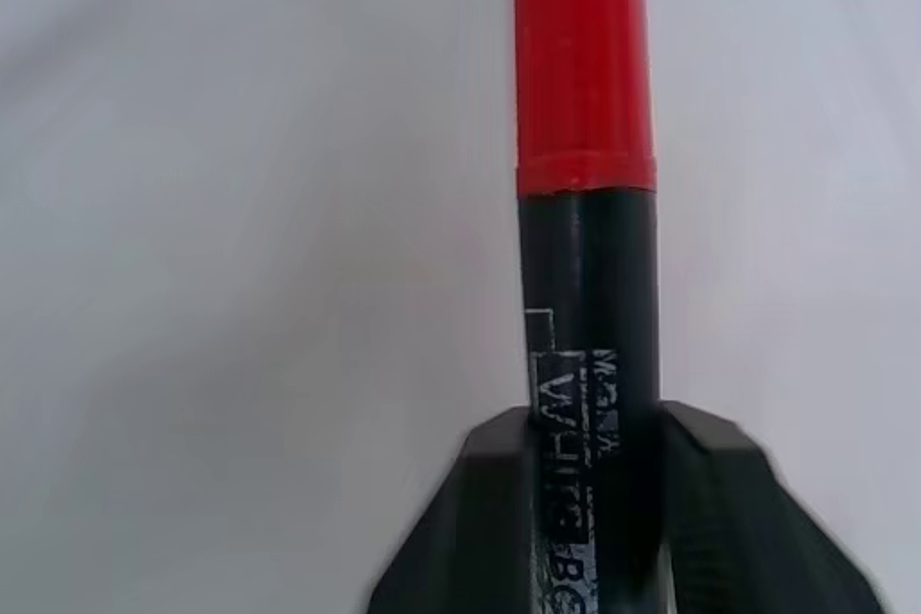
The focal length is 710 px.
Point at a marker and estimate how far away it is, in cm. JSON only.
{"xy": [584, 178], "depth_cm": 8.5}
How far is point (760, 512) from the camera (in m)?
0.069
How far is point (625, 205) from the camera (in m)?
0.086
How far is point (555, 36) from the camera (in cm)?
8.4
